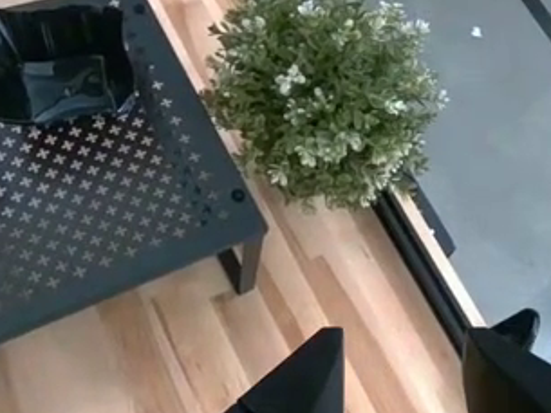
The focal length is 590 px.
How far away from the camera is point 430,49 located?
180.8cm

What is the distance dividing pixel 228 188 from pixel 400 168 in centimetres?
13.4

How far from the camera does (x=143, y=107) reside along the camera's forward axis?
1.419 feet

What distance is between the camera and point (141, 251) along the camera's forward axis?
386 mm

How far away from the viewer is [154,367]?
50.2 cm

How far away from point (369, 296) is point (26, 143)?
1.021 feet

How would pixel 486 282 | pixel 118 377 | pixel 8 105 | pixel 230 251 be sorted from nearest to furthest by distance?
pixel 8 105 < pixel 118 377 < pixel 230 251 < pixel 486 282

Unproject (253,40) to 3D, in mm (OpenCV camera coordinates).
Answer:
(-13, -117, 430)

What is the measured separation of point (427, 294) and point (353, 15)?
26.9 centimetres

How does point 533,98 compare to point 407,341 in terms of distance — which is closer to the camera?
point 407,341

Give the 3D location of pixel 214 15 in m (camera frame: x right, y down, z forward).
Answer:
(-0.064, -0.210, 0.679)

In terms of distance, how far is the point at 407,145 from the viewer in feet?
1.43

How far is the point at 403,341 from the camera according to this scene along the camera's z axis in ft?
1.74

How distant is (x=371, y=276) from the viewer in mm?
556

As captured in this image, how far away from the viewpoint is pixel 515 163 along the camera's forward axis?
64.80 inches

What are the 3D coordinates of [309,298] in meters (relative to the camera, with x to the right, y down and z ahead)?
(0.033, 0.086, 0.541)

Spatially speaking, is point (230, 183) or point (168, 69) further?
point (168, 69)

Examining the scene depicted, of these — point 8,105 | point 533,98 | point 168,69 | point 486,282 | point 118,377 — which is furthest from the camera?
point 533,98

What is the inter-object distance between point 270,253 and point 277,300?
0.152 feet

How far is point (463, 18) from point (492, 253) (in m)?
0.82

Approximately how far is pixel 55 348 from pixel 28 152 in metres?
0.18

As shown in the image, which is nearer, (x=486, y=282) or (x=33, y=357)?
(x=33, y=357)

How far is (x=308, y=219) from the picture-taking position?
57.8 cm
